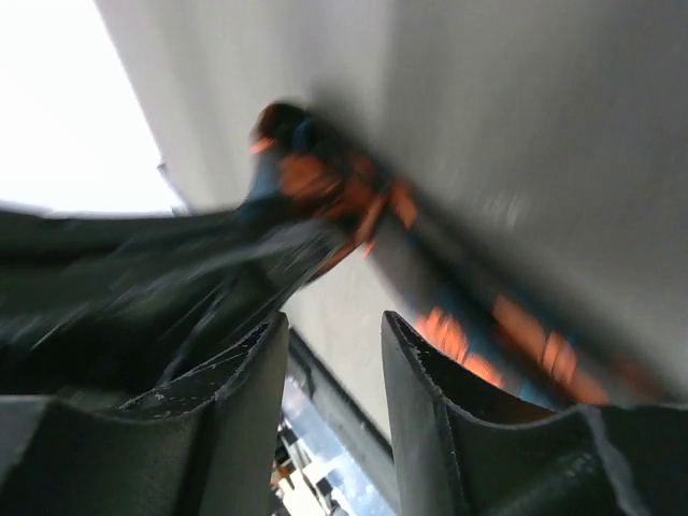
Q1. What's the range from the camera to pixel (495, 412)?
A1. Its depth is about 6.6 cm.

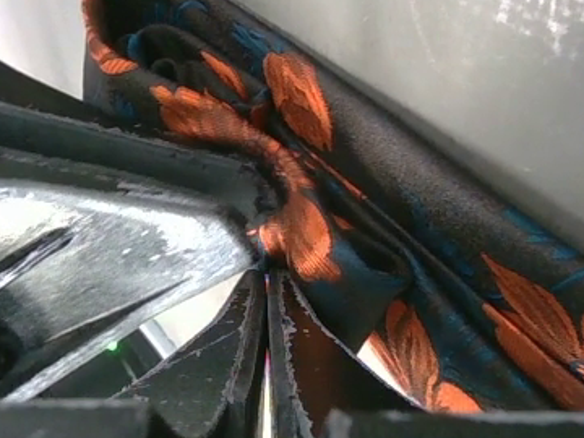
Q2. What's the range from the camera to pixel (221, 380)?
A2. Its depth is about 8.4 cm.

